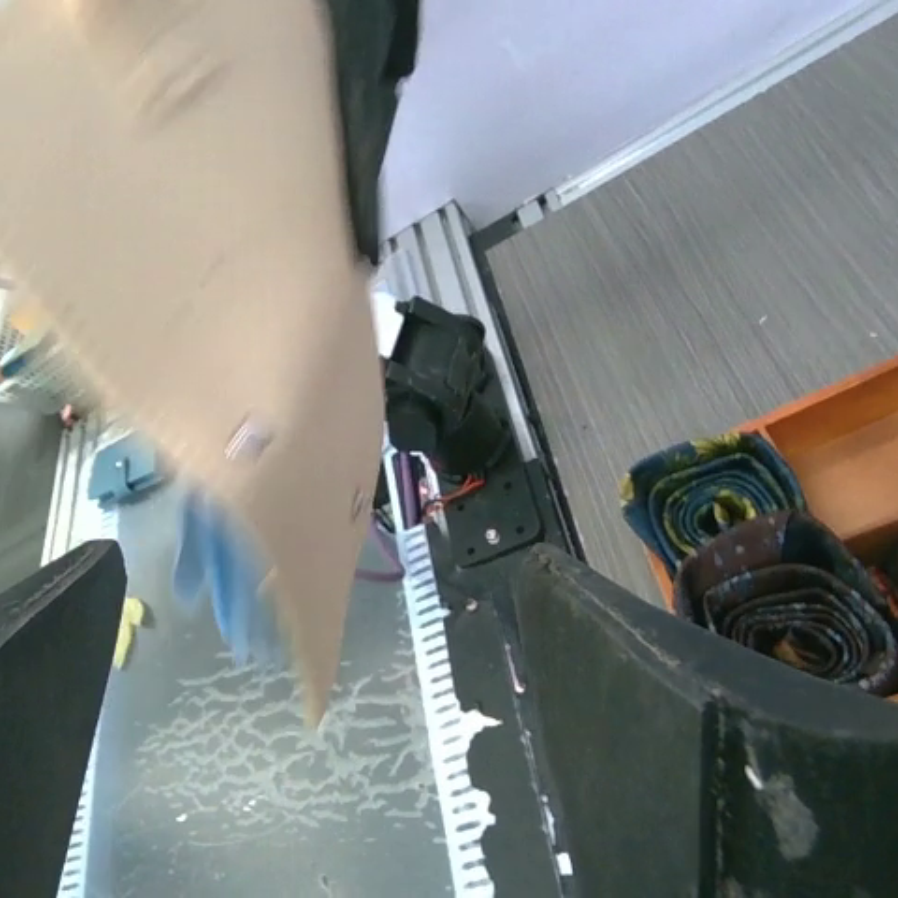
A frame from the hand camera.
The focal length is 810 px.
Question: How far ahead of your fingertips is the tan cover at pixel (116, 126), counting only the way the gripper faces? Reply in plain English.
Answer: Around 5.7 cm to go.

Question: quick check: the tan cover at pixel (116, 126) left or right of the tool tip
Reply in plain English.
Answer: Confirmed: left.

